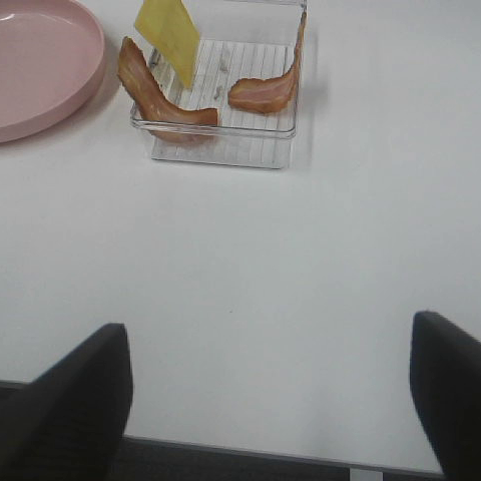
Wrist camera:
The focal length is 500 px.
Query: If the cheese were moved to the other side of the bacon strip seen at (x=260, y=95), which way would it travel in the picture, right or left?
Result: Right
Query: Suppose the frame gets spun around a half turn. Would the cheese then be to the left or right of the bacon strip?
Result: Right
